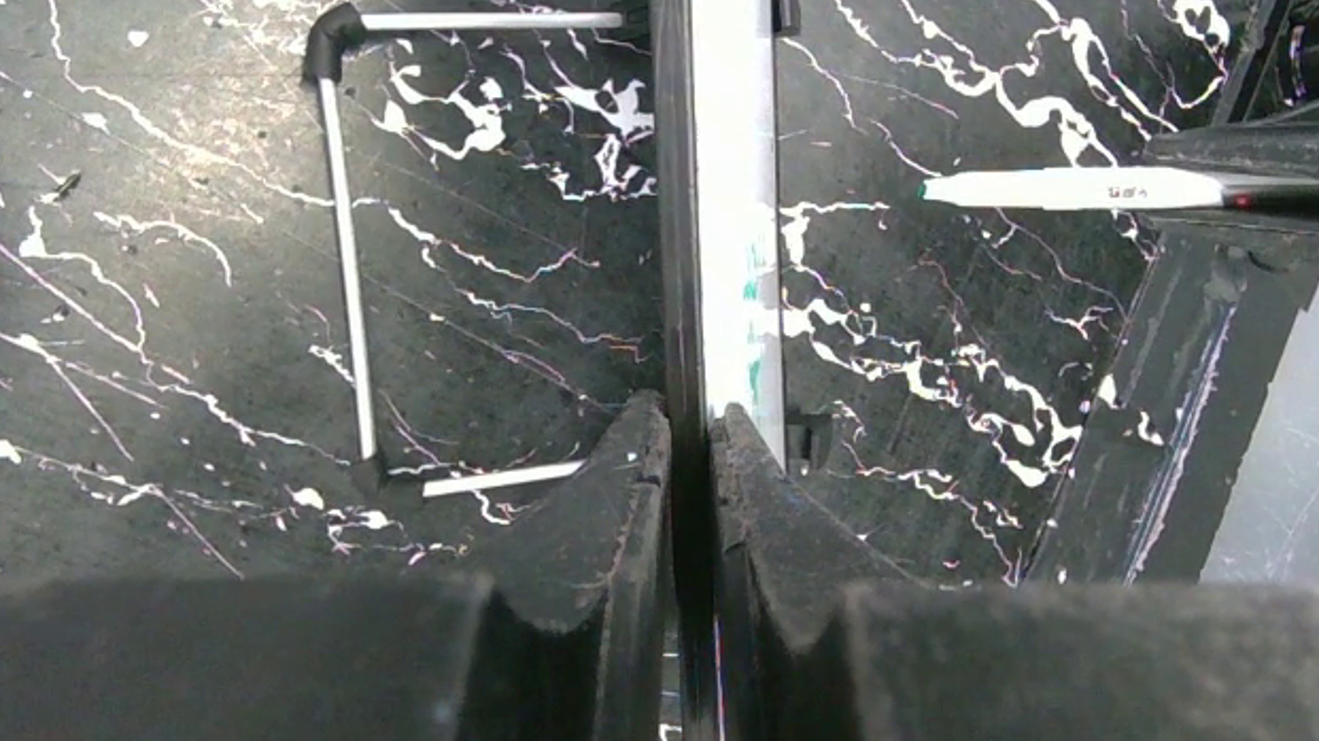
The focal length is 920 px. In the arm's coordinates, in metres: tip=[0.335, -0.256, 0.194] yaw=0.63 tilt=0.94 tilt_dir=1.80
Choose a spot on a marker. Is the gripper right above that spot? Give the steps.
Marker: pixel (1060, 190)
Going straight down, the gripper lands at: (446, 339)
Offset right in the picture ≈ 0.106 m
Offset up in the picture ≈ 0.042 m
Picture right, in the arm's axes = (cos(yaw), sin(yaw)) = (cos(0.63), sin(0.63)) = (0.808, 0.589)
Picture up, in the arm's axes = (-sin(yaw), cos(yaw)) = (-0.589, 0.808)
Move = offset right × picture right + offset up × picture up = 0.106 × (0.808, 0.589) + 0.042 × (-0.589, 0.808) = (0.061, 0.096) m
Target = tip + move = (0.335, -0.256) + (0.061, 0.096) = (0.396, -0.160) m
Distance to move = √(0.061² + 0.096²) = 0.114 m
Lined up (within 0.02 m)? 0.114 ≥ 0.02, so no
